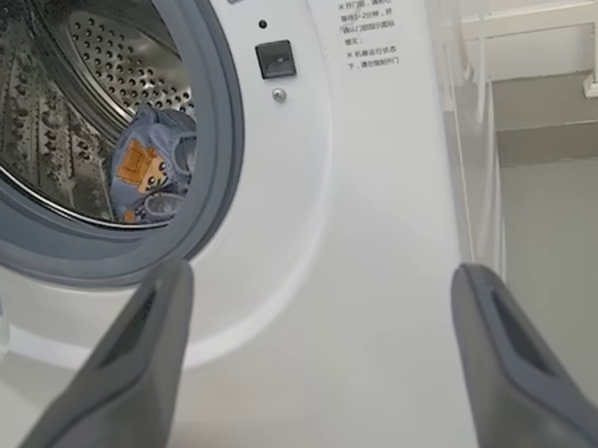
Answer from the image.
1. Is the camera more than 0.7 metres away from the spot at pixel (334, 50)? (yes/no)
no
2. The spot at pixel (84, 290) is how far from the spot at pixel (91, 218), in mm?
about 72 millimetres
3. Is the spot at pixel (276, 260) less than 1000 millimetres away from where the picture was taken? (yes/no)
yes
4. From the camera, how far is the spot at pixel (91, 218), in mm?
about 586 millimetres
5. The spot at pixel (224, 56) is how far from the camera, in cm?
about 40.0 centimetres
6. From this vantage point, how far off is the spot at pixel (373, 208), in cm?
about 40.9 centimetres
